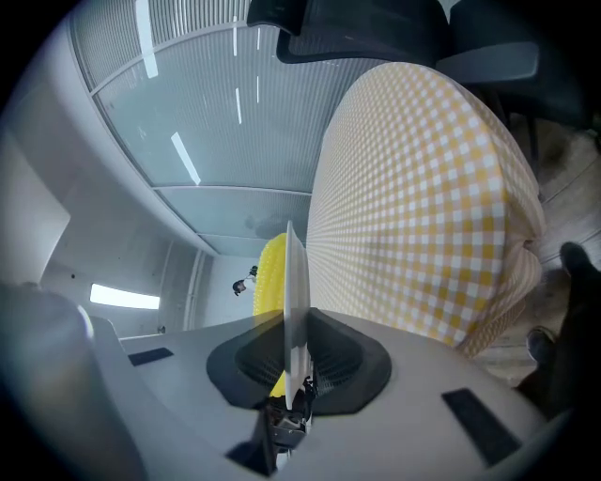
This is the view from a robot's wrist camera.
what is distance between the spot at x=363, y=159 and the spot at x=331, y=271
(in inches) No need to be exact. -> The distance is about 13 in.
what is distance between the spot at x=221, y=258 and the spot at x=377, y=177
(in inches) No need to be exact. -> The distance is about 138 in.
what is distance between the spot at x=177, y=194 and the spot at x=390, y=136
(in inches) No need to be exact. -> The distance is about 71 in.
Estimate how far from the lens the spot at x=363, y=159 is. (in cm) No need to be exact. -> Somewhere near 27 cm.
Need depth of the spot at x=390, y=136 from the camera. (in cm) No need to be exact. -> I'd say 18 cm.
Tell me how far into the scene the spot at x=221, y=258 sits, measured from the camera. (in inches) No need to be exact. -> 119 in.
